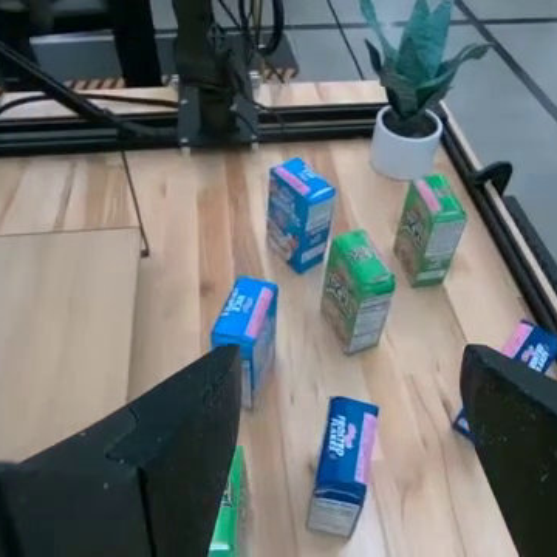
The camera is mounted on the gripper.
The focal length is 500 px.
The range from the camera to the blue cereal box at [304, 194] is 561 mm.
At full length, the blue cereal box at [304, 194] measures close to 138 mm.
From the lens, the green cereal box at [358, 288] is about 493 mm away.
